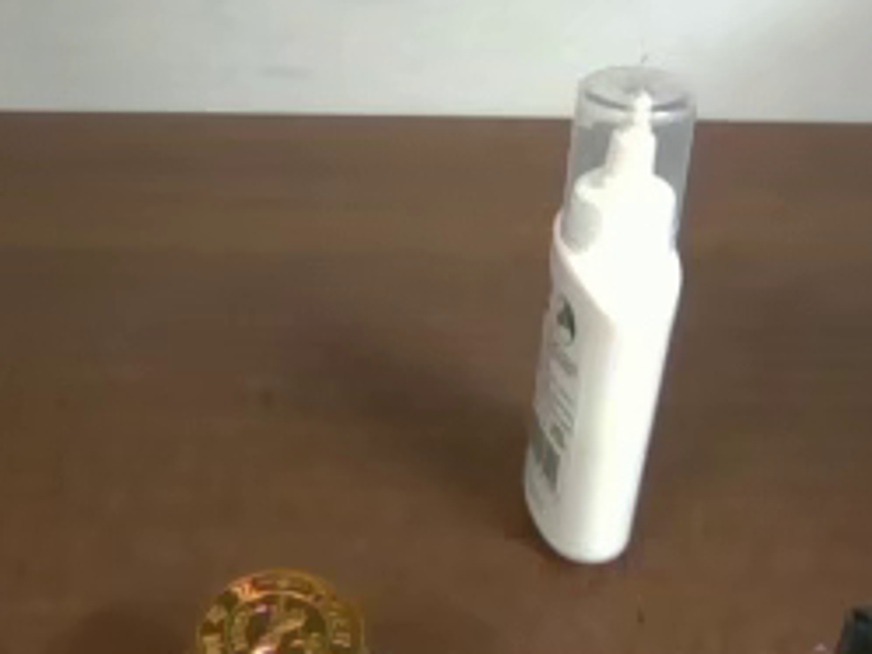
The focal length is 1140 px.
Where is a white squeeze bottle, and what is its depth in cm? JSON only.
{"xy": [618, 278], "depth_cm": 29.5}
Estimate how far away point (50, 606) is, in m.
0.329
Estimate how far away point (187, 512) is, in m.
0.362
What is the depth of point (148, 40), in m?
0.623
